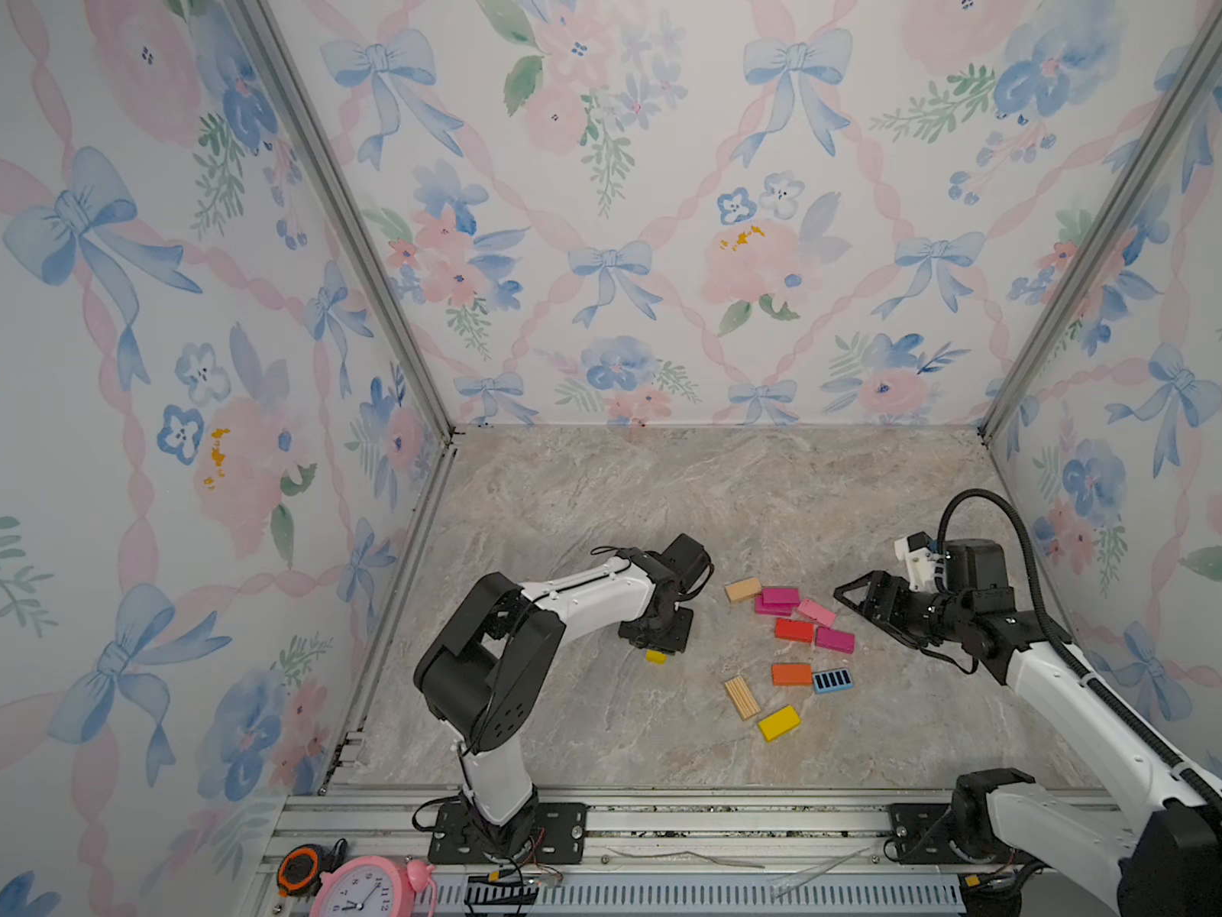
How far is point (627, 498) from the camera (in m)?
1.12
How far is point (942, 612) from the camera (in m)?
0.71
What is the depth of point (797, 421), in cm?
127.0
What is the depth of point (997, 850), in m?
0.69
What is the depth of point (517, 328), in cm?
108.6
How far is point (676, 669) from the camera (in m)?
0.91
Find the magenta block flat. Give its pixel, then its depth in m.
(827, 636), 0.935 m
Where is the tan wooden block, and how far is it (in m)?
(740, 590), 0.986 m
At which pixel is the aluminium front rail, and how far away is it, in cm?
(825, 841), 76.8 cm
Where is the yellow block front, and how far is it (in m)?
(787, 719), 0.852 m
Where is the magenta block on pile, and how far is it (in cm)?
(782, 601), 96.3 cm
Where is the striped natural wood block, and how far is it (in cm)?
(744, 701), 86.1 cm
